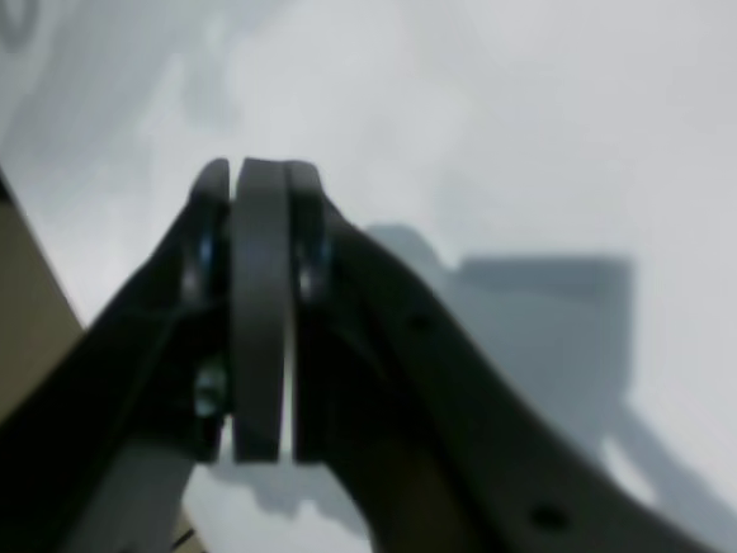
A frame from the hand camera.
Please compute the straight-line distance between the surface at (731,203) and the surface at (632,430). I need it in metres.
0.059 m

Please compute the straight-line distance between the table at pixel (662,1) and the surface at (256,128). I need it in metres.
0.126 m

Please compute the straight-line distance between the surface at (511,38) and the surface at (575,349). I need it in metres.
0.085 m

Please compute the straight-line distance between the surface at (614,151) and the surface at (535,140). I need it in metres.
0.020 m

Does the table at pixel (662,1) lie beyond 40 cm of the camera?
no

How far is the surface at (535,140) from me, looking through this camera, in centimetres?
19.3 cm

